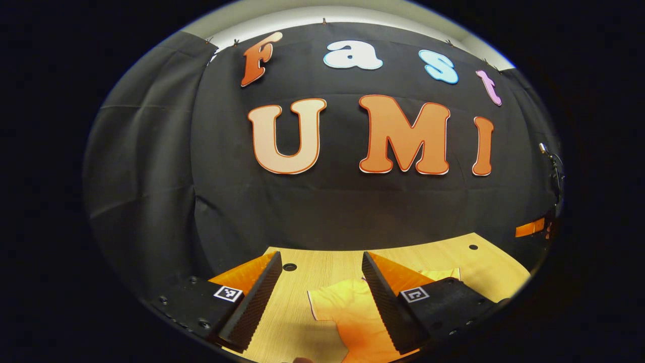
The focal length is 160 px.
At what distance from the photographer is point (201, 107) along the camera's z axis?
0.49m

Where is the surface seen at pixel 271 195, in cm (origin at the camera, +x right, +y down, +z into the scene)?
(-21.4, 4.3, 64.0)

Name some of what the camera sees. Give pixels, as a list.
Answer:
- shirt (363,322)

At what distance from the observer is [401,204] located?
1.904 ft

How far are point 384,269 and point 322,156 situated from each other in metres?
0.50

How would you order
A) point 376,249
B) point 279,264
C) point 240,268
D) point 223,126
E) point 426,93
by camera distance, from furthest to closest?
point 376,249
point 223,126
point 426,93
point 279,264
point 240,268

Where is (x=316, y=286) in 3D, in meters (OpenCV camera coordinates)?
(-0.022, 0.387, 0.453)

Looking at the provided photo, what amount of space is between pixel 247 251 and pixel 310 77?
2.898 feet

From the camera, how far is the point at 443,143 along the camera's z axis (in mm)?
455

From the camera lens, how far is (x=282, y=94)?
51.3cm

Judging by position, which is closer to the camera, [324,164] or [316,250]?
[324,164]

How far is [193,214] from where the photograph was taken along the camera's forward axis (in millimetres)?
533

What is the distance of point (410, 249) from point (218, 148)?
99.5 cm

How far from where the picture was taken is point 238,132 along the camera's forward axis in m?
0.59

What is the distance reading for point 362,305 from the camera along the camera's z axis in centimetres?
34.3

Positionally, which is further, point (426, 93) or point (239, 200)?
point (239, 200)

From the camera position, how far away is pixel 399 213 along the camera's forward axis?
593 mm

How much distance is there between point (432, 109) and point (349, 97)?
0.30 meters
